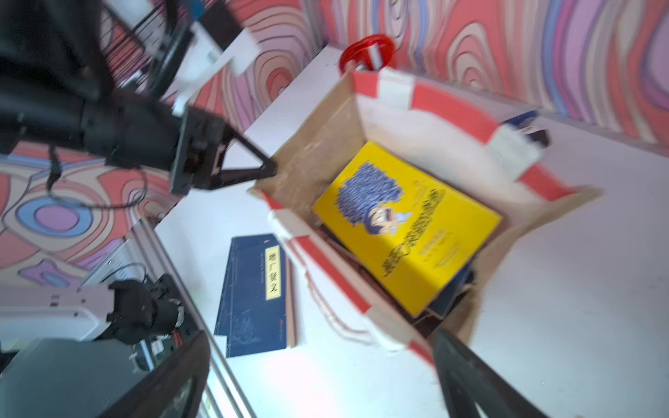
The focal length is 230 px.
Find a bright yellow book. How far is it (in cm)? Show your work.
Pixel: (408, 224)
Endpoints: (343, 170), (459, 269)
Size in the image = √((459 − 343)² + (269 − 170)²) = 153 px
Physical size ≈ 20.7 cm
Depth = focal length × physical size ÷ size in the image = 230 × 20.7 ÷ 153 = 31.1 cm
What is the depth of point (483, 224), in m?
0.276
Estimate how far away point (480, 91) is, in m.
0.521
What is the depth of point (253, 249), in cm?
49.0
